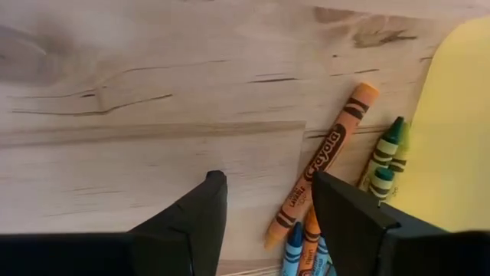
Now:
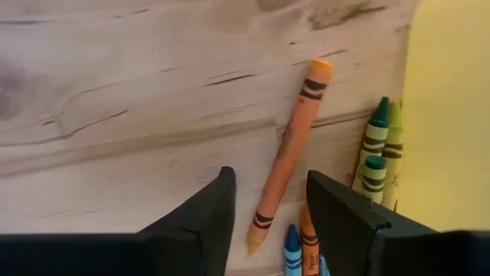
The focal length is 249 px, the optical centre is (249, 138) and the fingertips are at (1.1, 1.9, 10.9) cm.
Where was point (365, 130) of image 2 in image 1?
[376, 144]
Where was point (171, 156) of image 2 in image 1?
[203, 145]
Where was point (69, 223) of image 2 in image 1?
[88, 198]
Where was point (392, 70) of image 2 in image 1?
[410, 94]
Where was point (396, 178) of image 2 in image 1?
[397, 189]
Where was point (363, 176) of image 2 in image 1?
[370, 184]
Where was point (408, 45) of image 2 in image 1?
[427, 75]
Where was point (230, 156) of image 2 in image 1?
[259, 152]
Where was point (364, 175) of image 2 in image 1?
[372, 184]
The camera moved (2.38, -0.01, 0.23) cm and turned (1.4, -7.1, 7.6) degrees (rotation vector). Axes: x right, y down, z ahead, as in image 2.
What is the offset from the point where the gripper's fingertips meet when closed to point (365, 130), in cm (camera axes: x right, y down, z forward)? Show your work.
Match in image 1: (376, 144)
Lens distortion: small
Corrected for the turn = (376, 144) rotated by (-1.4, 7.1, -7.6) degrees = (418, 130)
Disparity in x = 418 - 365 = 53 px
Pixels from centre = 418 - 249 = 169 px
Depth = (focal length × move right - pixels from centre × move ahead) / disparity = (249 × 2.38 - 169 × 0.23) / 53 = (592.62 - 38.87) / 53 = 553.75 / 53 = 10.4 cm
Right of the camera = (x - centre x) × depth / focal length = (365 - 249) × 10.4 / 249 = 4.8 cm
Down from the camera = (y - centre y) × depth / focal length = (130 - 138) × 10.4 / 249 = -0.3 cm
Offset = (right, down, depth) - fingertips = (4.8, -0.3, 10.4) - (1.1, 1.9, 10.9) = (3.7, -2.2, -0.5) cm
Would the fingertips close on that exact spot? no
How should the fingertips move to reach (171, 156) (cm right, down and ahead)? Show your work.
Match in image 1: (203, 145)
Lens distortion: small
Corrected for the turn = (203, 145) rotated by (-1.4, 7.1, -7.6) degrees = (236, 155)
Disparity in x = 236 - 171 = 65 px
Pixels from centre = 236 - 249 = -13 px
Depth = (focal length × move right - pixels from centre × move ahead) / disparity = (249 × 2.38 - (-13) × 0.23) / 65 = (592.62 - (-2.99)) / 65 = 595.61 / 65 = 9.2 cm
Right of the camera = (x - centre x) × depth / focal length = (171 - 249) × 9.2 / 249 = -2.9 cm
Down from the camera = (y - centre y) × depth / focal length = (156 - 138) × 9.2 / 249 = 0.7 cm
Offset = (right, down, depth) - fingertips = (-2.9, 0.7, 9.2) - (1.1, 1.9, 10.9) = (-4.0, -1.2, -1.7) cm
Would the fingertips close on that exact spot? maybe
